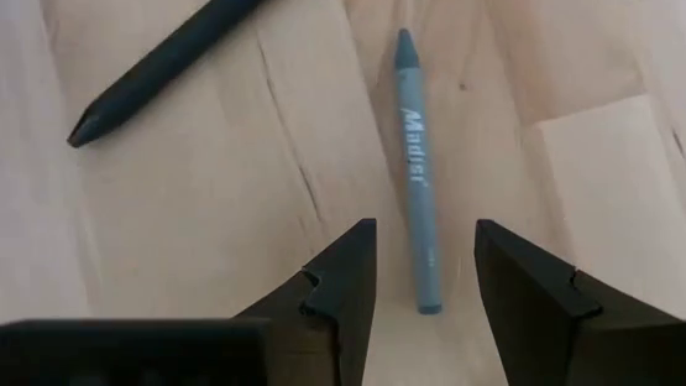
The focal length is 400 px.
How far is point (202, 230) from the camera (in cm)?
12.3
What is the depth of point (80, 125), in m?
0.118
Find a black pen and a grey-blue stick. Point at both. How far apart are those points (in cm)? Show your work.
Black pen: at (132, 90), depth ≈ 12.0 cm
Grey-blue stick: at (408, 63), depth ≈ 13.0 cm
Difference across the image ≈ 8.4 cm
Depth difference = 13.0 - 12.0 = 1.0 cm
Total distance = √(difference across the image² + depth difference²) = √(8.4² + 1.0²) = 8.5 cm
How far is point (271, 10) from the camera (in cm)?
13.0
